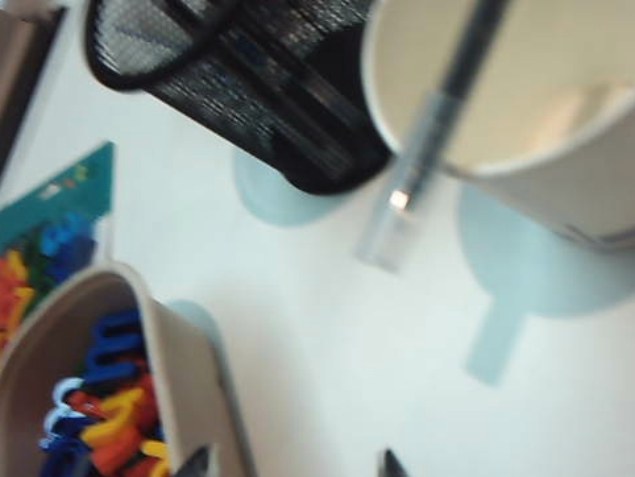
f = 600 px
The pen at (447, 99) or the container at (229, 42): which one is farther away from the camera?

The container.

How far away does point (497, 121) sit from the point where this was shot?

18.5 centimetres.

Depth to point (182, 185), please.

32.1 centimetres.

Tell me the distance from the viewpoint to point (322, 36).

19.3 centimetres.

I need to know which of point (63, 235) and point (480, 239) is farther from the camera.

Point (63, 235).

